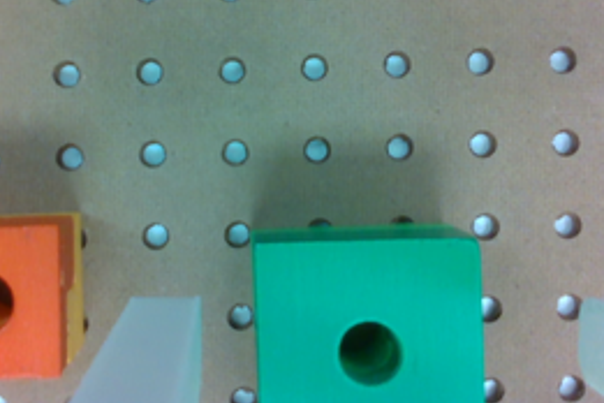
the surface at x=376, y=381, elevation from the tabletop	2.9 centimeters
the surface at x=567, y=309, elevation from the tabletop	0.0 centimeters
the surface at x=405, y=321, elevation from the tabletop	3.1 centimeters
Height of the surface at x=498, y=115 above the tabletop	0.0 centimeters
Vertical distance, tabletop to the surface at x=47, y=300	3.1 centimeters
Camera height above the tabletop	21.8 centimeters
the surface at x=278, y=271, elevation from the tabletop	3.0 centimeters
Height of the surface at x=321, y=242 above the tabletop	3.0 centimeters
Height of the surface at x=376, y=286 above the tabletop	3.1 centimeters
